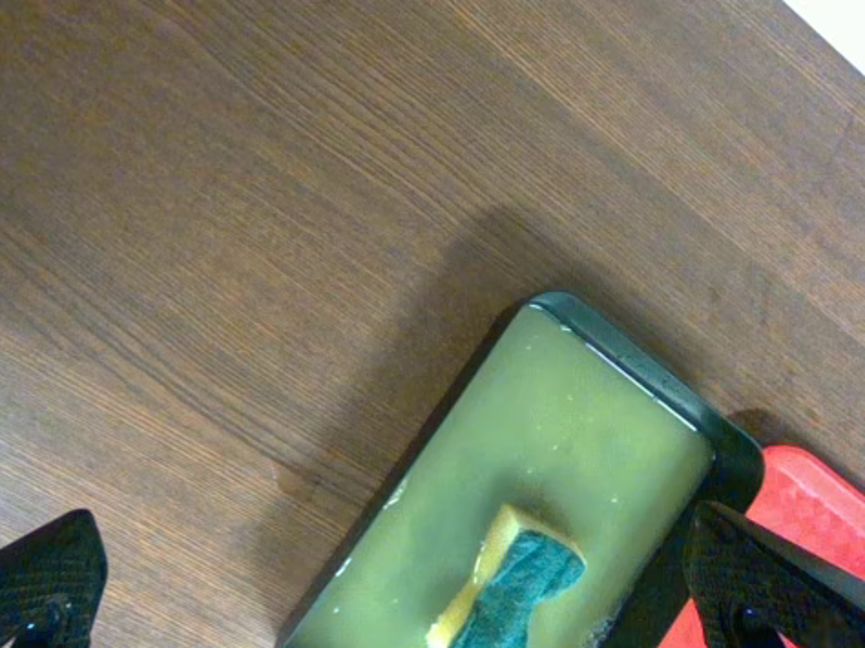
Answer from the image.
Q: What vertical jog, in the tool frame, puts the fingertips in line with the sponge?
A) up 193 millimetres B) down 193 millimetres
A: B) down 193 millimetres
Q: Does the end effector need a leftward or rightward shift to align with the red tray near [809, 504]?
A) left B) right
A: B) right
Q: How far left/right must the TCP travel to sit in line with the sponge?
A) left 73 millimetres B) right 73 millimetres
A: B) right 73 millimetres
Q: From the tips of the fingers, how far forward along the approach axis is the sponge?
A) 78 millimetres B) 170 millimetres C) 371 millimetres
A: B) 170 millimetres
Q: From the tips of the fingers, how far forward along the approach axis is the red tray?
A) 235 millimetres B) 80 millimetres C) 164 millimetres D) 114 millimetres
A: A) 235 millimetres
